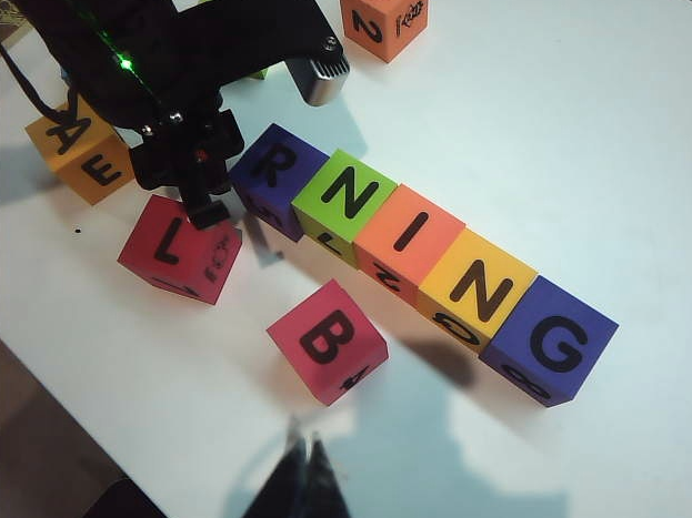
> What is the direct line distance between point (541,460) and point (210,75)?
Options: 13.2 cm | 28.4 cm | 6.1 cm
28.4 cm
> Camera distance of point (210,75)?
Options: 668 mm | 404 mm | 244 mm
244 mm
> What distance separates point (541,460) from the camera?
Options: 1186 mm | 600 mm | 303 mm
303 mm
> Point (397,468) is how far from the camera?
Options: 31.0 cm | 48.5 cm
31.0 cm
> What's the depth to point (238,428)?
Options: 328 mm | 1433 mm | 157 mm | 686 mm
328 mm
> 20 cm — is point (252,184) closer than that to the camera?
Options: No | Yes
No
